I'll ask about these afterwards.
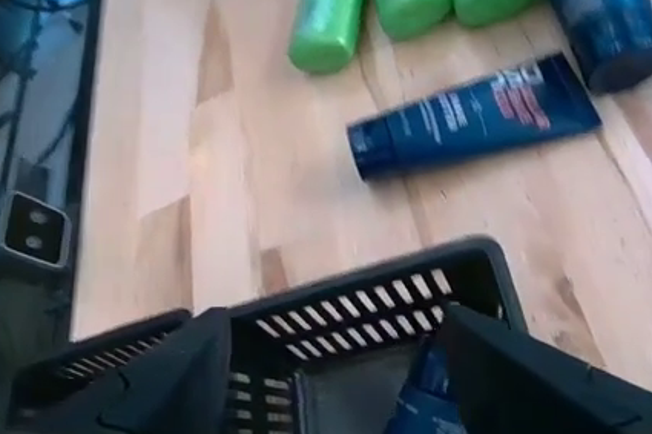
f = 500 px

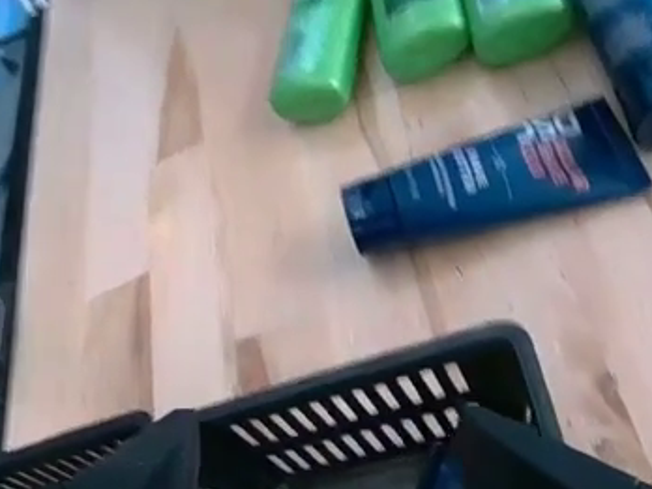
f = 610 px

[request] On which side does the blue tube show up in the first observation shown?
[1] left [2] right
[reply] 2
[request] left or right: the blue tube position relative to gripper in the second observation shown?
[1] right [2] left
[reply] 1
